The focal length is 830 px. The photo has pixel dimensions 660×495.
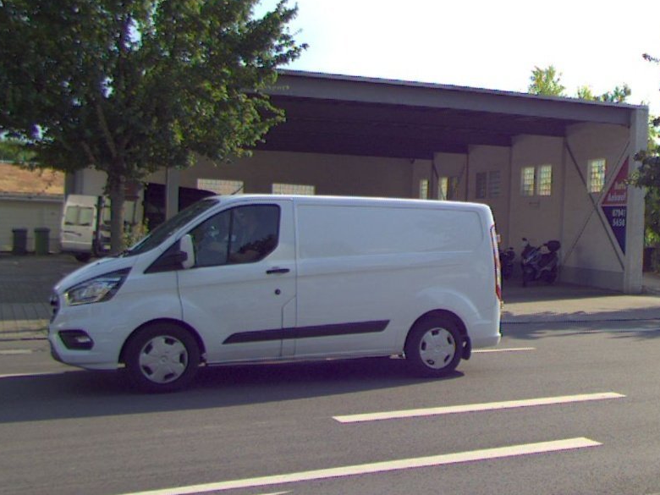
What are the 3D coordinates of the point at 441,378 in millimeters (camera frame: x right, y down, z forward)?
(1235, 1392, 9111)

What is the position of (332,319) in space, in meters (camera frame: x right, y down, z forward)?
(0.05, 0.73, 8.99)

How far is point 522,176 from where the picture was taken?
2972 centimetres

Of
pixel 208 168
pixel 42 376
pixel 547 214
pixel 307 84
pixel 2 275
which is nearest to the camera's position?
pixel 42 376

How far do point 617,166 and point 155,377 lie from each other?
59.3 feet

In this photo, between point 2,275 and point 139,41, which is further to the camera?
point 2,275

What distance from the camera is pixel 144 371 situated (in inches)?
370

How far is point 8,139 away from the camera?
48.0 ft

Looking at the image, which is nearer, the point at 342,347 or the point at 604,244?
the point at 342,347

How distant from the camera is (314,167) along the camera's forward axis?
3981cm

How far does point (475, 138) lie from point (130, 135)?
69.3 feet

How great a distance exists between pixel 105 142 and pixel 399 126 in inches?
634

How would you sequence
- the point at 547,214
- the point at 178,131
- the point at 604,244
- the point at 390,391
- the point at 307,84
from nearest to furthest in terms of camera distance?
the point at 390,391
the point at 178,131
the point at 307,84
the point at 604,244
the point at 547,214

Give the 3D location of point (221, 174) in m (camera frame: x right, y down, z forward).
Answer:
(-4.69, -3.12, 38.80)

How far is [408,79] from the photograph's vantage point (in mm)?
20039

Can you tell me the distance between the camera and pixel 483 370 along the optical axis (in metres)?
9.29

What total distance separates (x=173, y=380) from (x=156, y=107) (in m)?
6.65

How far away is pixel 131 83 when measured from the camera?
14.0m

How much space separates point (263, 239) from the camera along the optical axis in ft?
28.9

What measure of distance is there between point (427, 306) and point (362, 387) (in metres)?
1.14

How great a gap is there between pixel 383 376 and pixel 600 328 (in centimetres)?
603

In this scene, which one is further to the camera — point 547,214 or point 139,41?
point 547,214

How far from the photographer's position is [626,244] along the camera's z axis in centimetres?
2276
